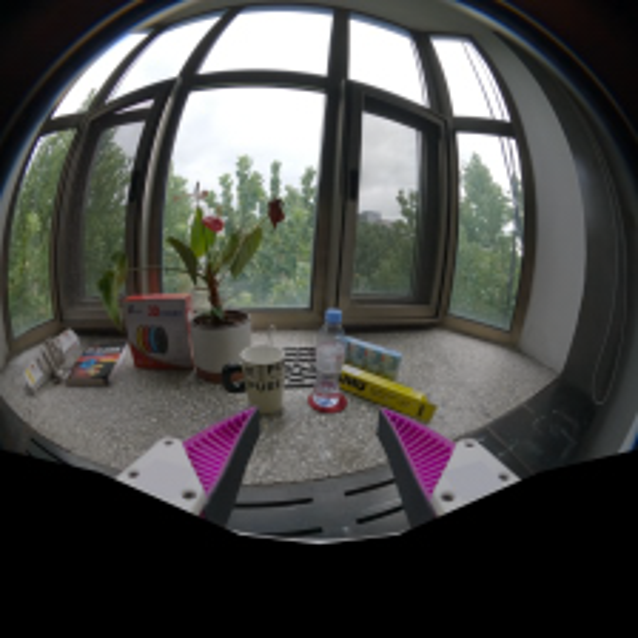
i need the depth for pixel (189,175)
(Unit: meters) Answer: approximately 0.752 meters
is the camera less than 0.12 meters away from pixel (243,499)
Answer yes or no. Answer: no
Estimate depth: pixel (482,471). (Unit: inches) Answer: approximately 2.7 inches
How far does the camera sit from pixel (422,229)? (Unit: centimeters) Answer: approximately 106.2 centimeters
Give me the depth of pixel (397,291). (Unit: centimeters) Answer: approximately 113.6 centimeters
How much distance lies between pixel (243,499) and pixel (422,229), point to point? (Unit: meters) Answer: approximately 1.207 meters
